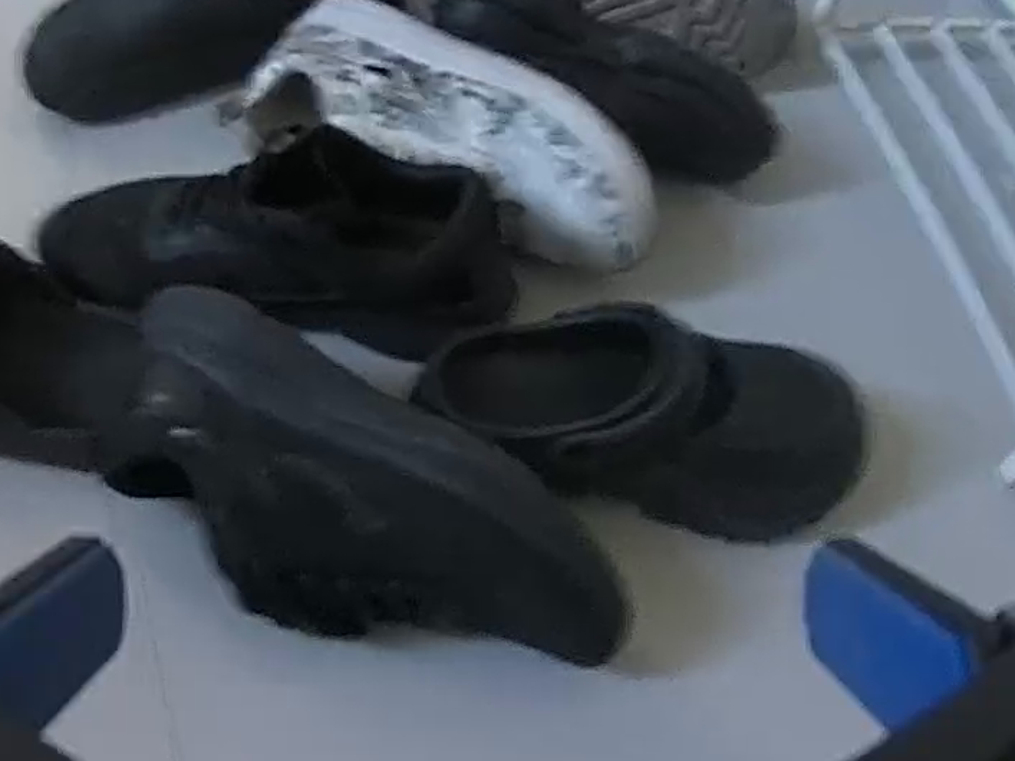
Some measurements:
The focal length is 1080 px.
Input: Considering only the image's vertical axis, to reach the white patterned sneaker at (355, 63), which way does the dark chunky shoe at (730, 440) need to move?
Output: up
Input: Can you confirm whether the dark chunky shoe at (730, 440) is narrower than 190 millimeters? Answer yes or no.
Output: yes
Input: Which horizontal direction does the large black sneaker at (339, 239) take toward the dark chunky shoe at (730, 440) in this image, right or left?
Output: right
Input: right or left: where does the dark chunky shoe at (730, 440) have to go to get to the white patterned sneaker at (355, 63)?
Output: left
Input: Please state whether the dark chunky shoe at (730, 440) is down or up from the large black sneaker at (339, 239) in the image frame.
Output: down
